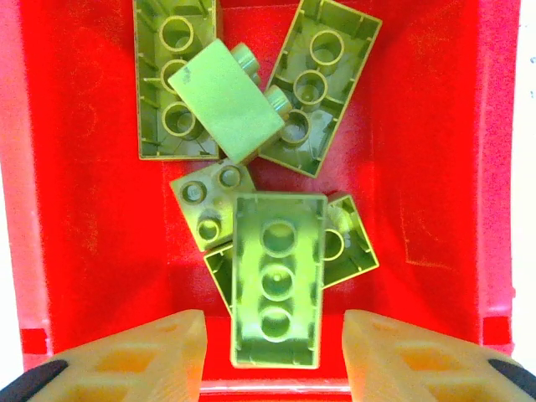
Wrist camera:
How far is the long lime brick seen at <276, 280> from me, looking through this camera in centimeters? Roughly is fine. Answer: 10cm
